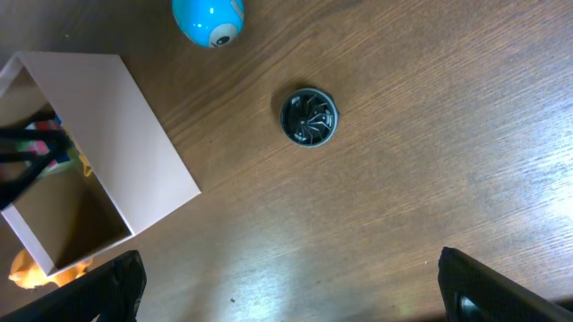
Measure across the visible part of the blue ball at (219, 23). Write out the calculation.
True size ≈ 5.4 cm
Endpoints: (177, 23), (243, 23)
Apparent size = 243 - 177 = 66 px
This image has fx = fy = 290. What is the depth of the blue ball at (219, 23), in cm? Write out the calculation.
Distance = focal length × true size / apparent size = 290 × 5.4 / 66 = 23.7 cm
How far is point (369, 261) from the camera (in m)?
0.305
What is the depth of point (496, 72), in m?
0.220
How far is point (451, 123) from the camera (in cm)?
24.0
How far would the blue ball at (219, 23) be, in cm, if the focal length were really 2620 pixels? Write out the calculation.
Distance = focal length × true size / apparent size = 2620 × 5.4 / 66 = 214.4 cm
